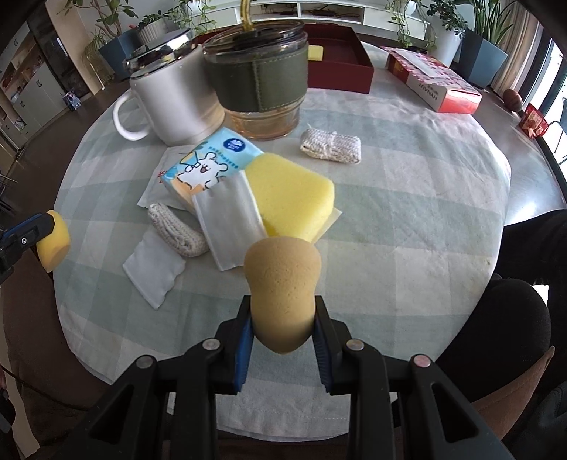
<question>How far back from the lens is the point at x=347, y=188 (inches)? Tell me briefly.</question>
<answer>The point at x=347, y=188 sits 7.3 inches from the camera.</answer>
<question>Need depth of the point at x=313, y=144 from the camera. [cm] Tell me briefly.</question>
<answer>From the viewpoint of this photo, the point at x=313, y=144 is 18.2 centimetres away.</answer>
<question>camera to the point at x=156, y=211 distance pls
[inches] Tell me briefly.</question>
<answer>The distance from the camera to the point at x=156, y=211 is 6.2 inches.</answer>
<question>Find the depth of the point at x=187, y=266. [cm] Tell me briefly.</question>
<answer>The depth of the point at x=187, y=266 is 16.4 centimetres.</answer>
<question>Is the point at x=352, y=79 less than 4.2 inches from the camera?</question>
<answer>no</answer>
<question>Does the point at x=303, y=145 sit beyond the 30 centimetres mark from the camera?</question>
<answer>no</answer>
